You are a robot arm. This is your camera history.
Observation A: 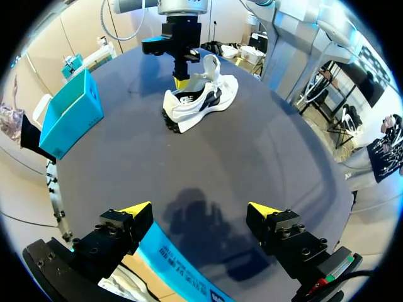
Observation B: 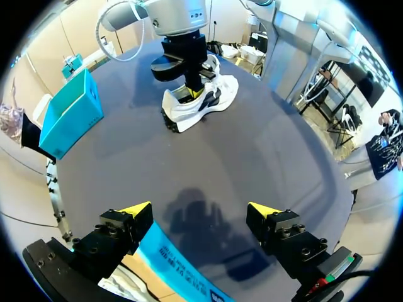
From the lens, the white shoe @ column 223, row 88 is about thirty-seven centimetres away.
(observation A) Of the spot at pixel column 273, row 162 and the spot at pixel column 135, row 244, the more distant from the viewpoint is the spot at pixel column 273, row 162.
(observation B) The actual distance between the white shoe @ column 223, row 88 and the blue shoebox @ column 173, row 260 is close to forty-six centimetres.
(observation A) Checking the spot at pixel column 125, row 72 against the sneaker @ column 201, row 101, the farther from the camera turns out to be the spot at pixel column 125, row 72.
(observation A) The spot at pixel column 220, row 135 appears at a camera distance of thirty-eight centimetres.
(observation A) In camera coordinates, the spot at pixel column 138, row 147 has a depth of thirty-six centimetres.
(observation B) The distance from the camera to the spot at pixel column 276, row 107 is forty-three centimetres.
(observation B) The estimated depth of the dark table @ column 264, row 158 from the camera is thirty-five centimetres.
